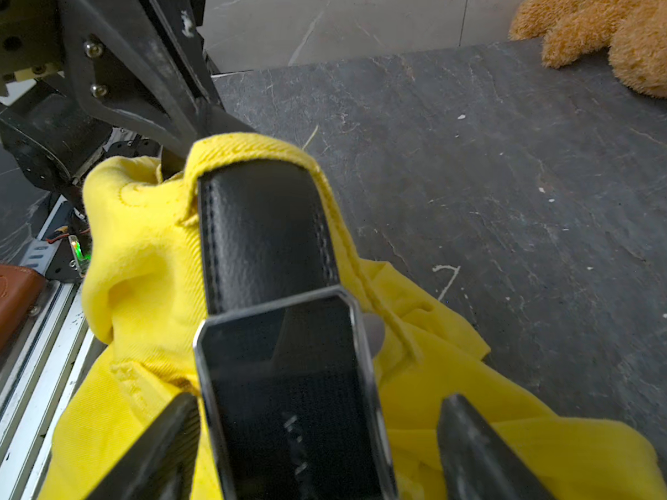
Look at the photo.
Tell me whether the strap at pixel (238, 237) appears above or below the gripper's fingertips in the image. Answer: above
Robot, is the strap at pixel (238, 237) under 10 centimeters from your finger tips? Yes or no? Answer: yes
